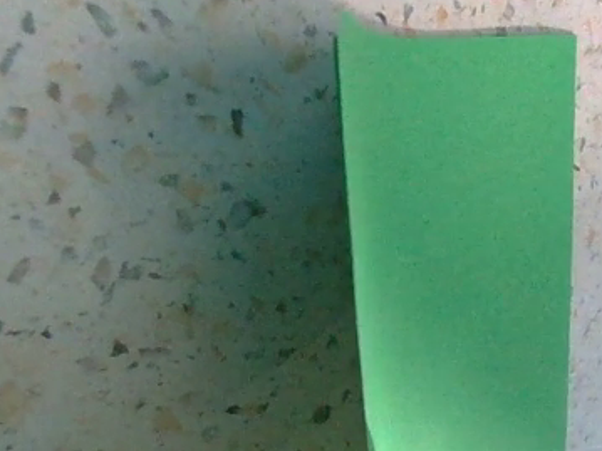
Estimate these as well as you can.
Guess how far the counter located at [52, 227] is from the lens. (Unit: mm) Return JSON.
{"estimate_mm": 77}
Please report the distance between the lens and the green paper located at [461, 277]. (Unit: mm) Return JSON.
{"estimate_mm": 117}
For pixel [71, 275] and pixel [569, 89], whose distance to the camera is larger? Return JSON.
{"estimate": "pixel [569, 89]"}
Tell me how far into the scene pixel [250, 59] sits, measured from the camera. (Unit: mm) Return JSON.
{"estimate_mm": 89}
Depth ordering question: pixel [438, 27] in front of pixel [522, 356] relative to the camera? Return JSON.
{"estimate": true}
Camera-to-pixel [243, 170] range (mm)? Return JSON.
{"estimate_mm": 90}
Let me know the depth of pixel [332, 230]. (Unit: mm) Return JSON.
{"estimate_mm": 101}
